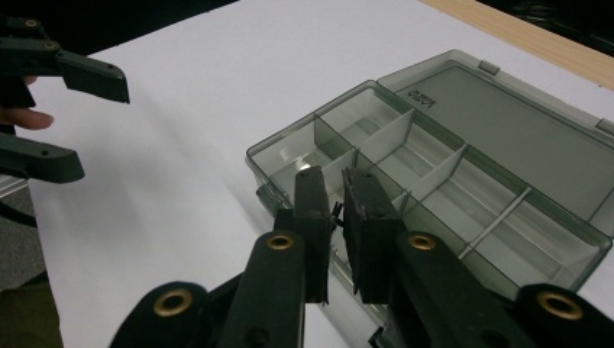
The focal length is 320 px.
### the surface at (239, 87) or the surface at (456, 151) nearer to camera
the surface at (456, 151)

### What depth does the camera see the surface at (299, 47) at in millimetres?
377 millimeters

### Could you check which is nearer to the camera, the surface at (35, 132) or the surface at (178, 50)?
the surface at (35, 132)

